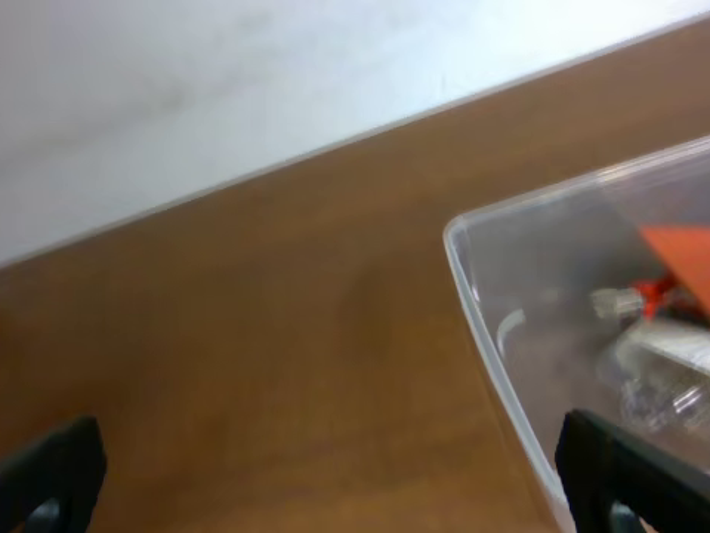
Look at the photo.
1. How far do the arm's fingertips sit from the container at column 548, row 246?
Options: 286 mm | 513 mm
286 mm
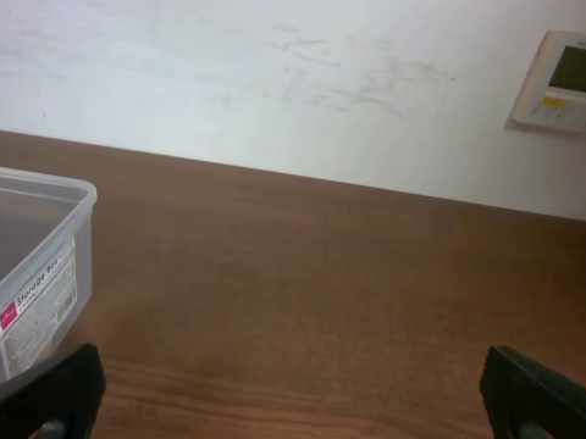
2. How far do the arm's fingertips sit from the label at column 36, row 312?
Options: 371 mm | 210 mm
210 mm
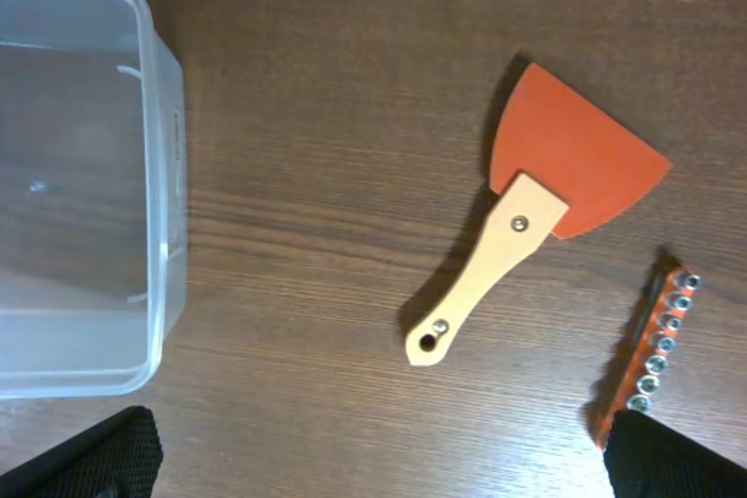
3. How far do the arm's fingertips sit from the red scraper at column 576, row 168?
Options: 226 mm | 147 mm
226 mm
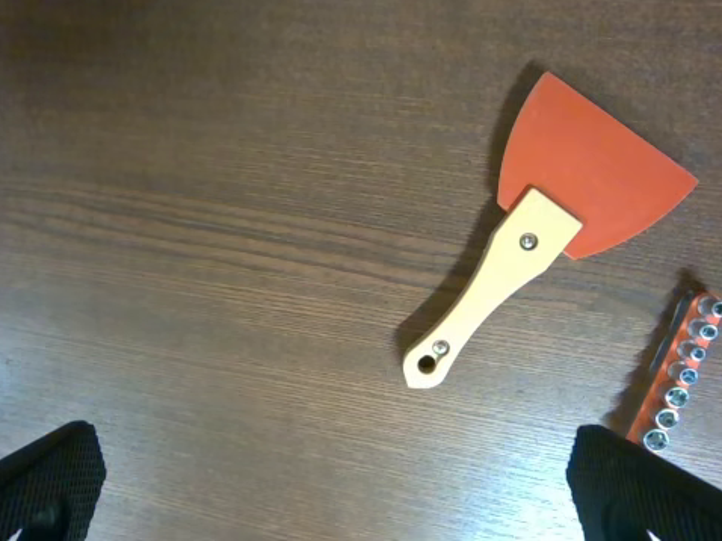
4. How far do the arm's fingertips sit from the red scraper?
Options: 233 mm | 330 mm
233 mm
